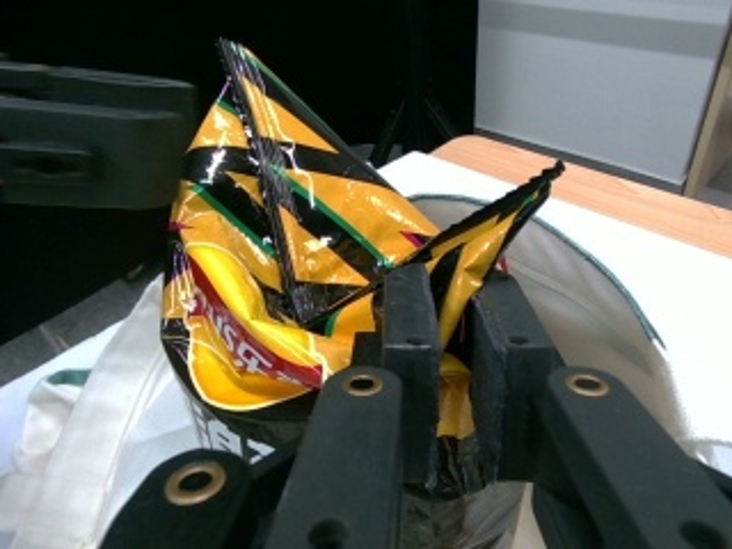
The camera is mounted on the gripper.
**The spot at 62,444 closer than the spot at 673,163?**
Yep

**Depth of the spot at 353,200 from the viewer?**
~15.8 cm

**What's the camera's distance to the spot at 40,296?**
~122.3 cm

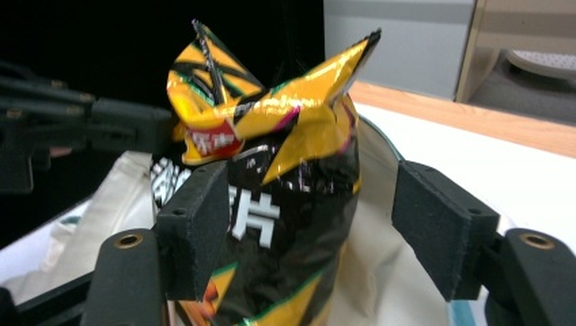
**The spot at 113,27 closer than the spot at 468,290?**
Nope

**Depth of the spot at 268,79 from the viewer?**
~153.0 cm

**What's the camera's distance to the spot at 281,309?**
~14.6 cm

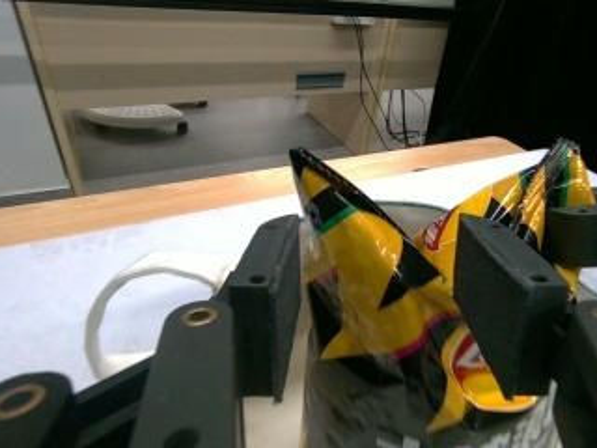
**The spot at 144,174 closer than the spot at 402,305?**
Nope

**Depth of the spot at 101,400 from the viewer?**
~6.7 cm

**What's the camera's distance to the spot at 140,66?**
~129.7 cm

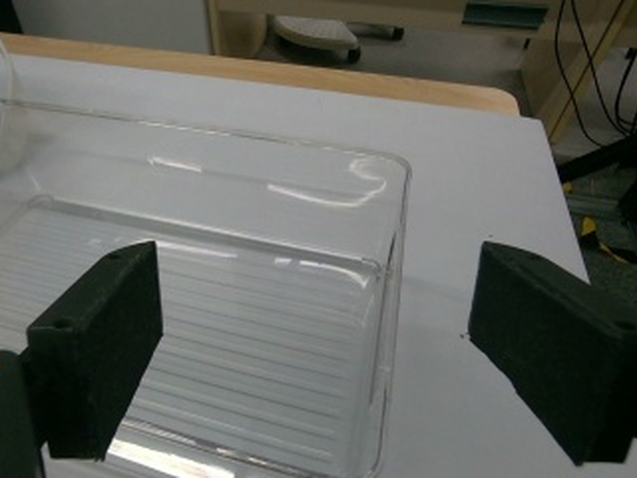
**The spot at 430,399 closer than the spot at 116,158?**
Yep

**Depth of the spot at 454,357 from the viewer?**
~23.2 cm

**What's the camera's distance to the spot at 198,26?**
~142.7 cm

